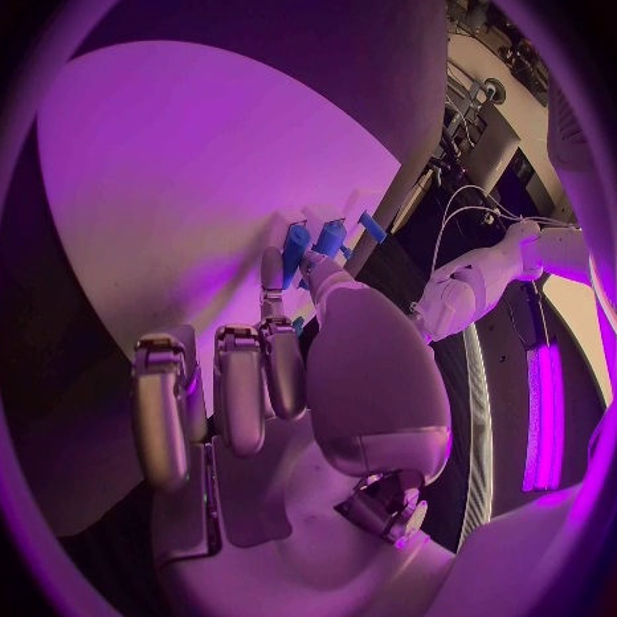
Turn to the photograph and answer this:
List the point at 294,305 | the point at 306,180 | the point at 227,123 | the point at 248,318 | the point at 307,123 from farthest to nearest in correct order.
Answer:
the point at 294,305 → the point at 248,318 → the point at 306,180 → the point at 307,123 → the point at 227,123

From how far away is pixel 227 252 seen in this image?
0.10m

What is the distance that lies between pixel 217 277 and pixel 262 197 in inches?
1.92

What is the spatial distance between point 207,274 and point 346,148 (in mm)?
128

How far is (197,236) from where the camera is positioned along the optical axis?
2.95 inches

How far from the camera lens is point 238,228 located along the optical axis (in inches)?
3.73

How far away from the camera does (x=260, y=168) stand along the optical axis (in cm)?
7.9

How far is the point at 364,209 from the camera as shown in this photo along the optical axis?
238mm

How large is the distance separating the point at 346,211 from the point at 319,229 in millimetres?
83

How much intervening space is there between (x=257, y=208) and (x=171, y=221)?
0.164ft

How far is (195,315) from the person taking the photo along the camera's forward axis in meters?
0.11

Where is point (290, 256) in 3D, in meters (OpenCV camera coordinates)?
(-0.011, -0.027, 0.113)

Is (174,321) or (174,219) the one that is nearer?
(174,219)

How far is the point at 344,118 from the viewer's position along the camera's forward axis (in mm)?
97

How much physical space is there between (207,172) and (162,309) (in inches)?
2.49

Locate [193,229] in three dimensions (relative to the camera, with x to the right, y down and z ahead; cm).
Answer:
(-5.4, -3.0, 7.1)

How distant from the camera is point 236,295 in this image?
134 mm

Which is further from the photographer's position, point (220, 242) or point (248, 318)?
point (248, 318)

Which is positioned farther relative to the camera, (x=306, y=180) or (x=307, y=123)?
(x=306, y=180)

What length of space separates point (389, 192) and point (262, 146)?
34.4cm

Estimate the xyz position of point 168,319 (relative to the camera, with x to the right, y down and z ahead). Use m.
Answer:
(-0.084, 0.005, 0.087)

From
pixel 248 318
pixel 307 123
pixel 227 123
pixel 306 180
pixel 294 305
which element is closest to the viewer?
pixel 227 123

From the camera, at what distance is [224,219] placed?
8.2 centimetres
